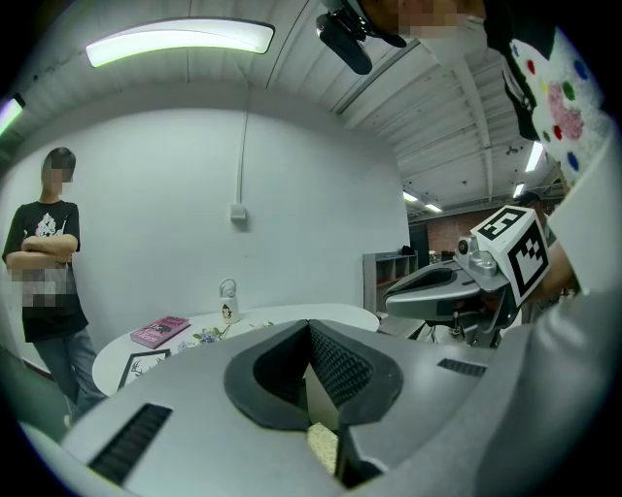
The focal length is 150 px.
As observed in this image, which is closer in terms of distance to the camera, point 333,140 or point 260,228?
point 260,228

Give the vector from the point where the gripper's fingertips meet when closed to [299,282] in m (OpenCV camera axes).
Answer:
(-0.069, 0.166, 0.830)

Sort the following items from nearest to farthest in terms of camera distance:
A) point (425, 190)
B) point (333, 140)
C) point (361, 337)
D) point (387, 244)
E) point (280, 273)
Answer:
1. point (361, 337)
2. point (280, 273)
3. point (333, 140)
4. point (387, 244)
5. point (425, 190)

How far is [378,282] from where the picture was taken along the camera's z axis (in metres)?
1.197

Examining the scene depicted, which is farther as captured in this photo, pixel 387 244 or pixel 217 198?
pixel 387 244

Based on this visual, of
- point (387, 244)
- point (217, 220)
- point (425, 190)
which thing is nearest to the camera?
point (217, 220)

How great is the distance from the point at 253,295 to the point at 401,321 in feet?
3.912

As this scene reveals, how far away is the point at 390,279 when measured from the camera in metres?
1.276

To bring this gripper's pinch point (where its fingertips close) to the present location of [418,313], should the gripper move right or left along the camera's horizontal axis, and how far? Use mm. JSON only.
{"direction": "right", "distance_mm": 106}

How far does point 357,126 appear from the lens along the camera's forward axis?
1.360m

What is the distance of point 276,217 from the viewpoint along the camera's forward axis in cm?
89.3

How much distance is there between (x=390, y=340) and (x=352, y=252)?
1.139 meters

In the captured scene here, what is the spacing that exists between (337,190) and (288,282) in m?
0.811

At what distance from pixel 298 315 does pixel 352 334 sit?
0.682 m

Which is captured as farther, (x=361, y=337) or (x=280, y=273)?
(x=280, y=273)

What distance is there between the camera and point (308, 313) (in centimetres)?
73.1

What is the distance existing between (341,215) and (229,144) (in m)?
0.950

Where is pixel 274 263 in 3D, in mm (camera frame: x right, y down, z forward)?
(-210, 86, 874)

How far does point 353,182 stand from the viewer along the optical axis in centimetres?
121.6

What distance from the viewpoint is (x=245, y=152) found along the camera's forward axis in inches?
31.93

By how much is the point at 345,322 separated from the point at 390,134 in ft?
7.585

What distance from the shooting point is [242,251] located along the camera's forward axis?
0.793 m

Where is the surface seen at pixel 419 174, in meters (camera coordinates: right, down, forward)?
(2.198, -1.506, 2.324)

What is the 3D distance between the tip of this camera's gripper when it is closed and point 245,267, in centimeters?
78.2

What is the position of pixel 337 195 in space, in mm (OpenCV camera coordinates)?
(230, -434, 1123)

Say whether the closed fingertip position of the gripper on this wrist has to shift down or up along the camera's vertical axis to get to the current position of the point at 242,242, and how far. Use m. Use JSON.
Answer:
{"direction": "up", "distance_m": 0.095}

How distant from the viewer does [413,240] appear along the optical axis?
6.072 feet
